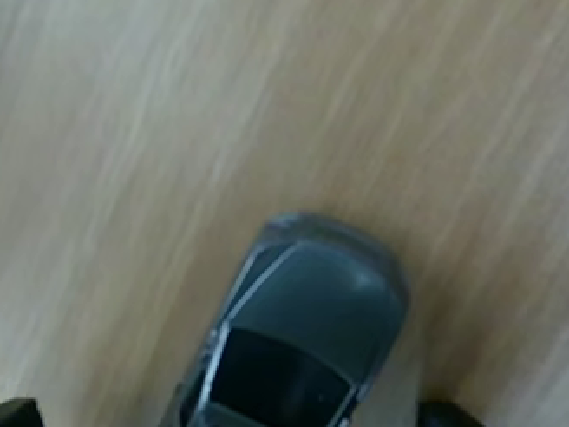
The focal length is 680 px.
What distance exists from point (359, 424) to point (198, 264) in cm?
4.1

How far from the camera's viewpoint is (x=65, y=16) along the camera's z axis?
0.110 metres

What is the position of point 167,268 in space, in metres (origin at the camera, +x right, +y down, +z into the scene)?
(-0.021, 0.010, 0.119)

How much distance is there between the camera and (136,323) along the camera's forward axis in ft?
0.405

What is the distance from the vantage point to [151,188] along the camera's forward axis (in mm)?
115

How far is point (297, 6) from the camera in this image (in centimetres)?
10.3

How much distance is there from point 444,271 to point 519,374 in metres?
0.023

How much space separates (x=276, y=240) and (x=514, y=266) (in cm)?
3.9

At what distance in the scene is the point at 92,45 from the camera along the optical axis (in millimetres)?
110

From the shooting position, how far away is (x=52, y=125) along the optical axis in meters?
0.115

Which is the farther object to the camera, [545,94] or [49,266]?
[49,266]

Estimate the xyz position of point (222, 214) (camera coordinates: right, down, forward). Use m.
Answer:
(-0.010, 0.000, 0.115)

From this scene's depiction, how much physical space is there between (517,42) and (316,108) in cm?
3.2

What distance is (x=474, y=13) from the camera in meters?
0.099

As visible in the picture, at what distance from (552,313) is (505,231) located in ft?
0.054

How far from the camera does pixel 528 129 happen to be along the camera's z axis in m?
0.102

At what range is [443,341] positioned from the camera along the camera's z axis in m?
0.114

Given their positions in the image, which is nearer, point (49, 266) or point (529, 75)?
point (529, 75)

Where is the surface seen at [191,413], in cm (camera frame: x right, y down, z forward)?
(-1.4, 3.1, 10.3)

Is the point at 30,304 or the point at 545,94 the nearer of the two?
the point at 545,94

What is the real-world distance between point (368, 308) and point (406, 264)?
1.4 centimetres
